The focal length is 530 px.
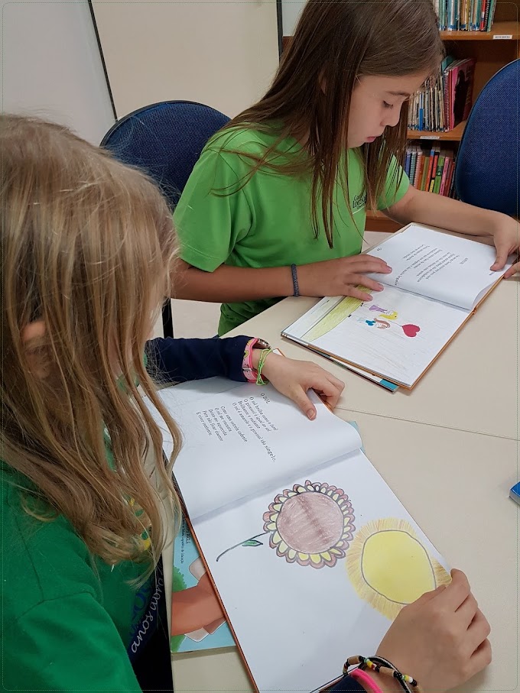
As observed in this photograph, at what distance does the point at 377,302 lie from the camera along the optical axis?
93 cm

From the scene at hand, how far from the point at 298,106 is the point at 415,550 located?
752 mm

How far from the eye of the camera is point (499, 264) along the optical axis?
1.01m

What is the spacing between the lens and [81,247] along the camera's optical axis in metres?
0.40

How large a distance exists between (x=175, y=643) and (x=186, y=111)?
968 millimetres

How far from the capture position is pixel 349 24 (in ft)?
2.66

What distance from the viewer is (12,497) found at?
16.7 inches

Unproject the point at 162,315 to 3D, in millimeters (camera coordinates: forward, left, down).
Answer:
(1259, 233, -73)

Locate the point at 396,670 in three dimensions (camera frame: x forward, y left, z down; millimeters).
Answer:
(443, -115, 273)

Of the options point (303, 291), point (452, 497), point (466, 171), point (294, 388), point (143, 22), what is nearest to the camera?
point (452, 497)

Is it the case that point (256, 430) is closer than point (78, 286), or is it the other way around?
point (78, 286)

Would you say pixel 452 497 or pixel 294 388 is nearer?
pixel 452 497

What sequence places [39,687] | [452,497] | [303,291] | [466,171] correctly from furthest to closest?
[466,171]
[303,291]
[452,497]
[39,687]

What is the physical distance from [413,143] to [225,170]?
1.91 meters

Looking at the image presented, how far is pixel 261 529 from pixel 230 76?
234 cm

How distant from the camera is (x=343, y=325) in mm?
879

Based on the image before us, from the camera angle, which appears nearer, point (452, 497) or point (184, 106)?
point (452, 497)

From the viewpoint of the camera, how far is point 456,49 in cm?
233

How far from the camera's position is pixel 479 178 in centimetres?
133

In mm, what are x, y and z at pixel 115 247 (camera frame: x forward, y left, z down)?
(423, 116, -80)

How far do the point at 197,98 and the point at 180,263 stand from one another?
180 centimetres

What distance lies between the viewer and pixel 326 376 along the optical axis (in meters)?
0.74

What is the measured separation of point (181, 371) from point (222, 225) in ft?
1.06
